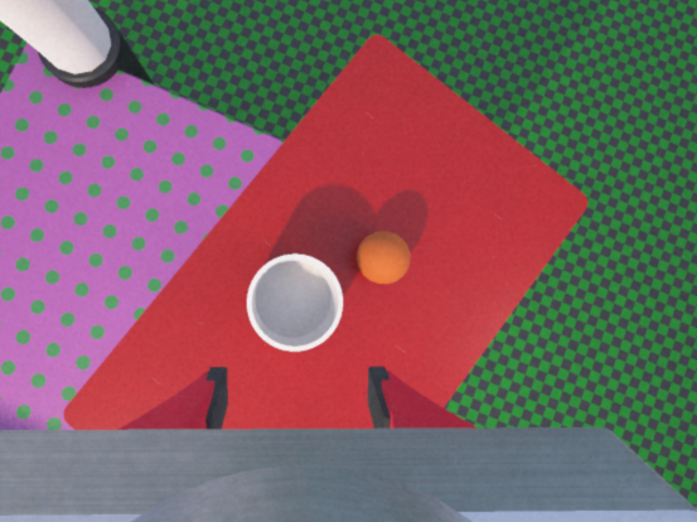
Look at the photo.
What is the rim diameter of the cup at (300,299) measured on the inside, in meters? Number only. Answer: 0.085
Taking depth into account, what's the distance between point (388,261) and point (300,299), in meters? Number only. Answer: 0.108
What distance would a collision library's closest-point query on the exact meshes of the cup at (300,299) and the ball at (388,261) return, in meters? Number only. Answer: 0.032
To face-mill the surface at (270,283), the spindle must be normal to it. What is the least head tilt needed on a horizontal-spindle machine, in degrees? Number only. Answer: 89
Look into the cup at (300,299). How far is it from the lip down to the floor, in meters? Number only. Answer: 0.059
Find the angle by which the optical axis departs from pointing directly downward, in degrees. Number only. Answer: 9
